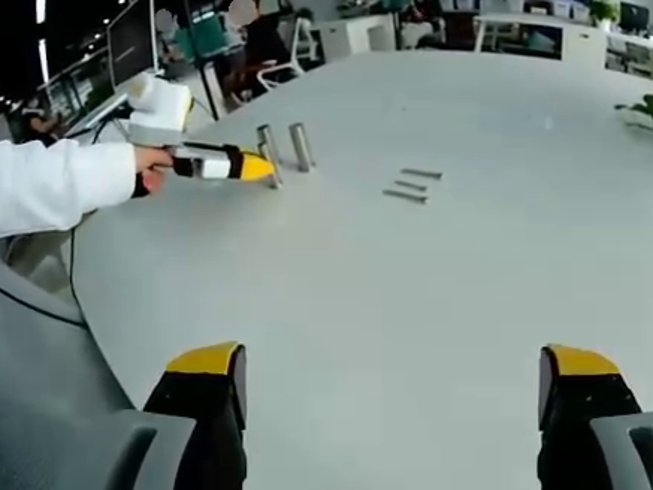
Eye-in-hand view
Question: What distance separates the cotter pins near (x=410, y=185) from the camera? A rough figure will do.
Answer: About 35 cm.

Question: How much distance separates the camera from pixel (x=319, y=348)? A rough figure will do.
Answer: About 23 cm.

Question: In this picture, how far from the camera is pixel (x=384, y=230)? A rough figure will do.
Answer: About 30 cm.

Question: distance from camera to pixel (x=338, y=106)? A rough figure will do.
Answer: About 60 cm.

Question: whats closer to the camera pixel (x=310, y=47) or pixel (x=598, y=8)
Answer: Pixel (x=598, y=8).

